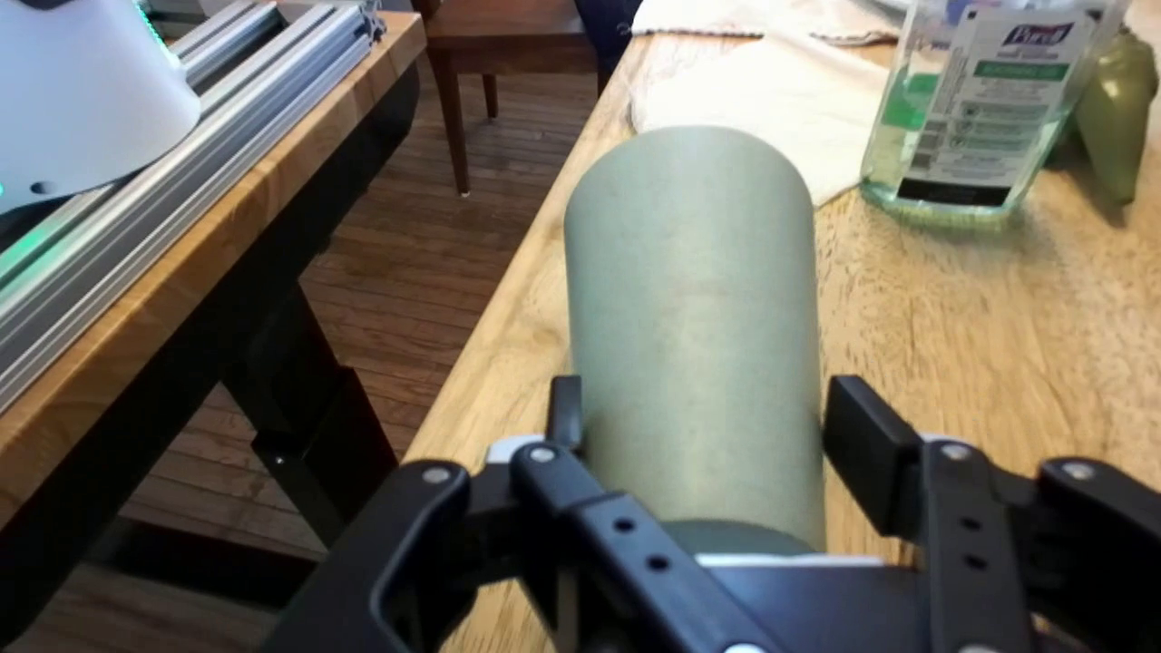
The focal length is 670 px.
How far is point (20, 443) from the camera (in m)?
0.30
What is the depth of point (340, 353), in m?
1.50
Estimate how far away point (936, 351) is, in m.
0.24
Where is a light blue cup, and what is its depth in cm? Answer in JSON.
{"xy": [697, 317], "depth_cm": 14.8}
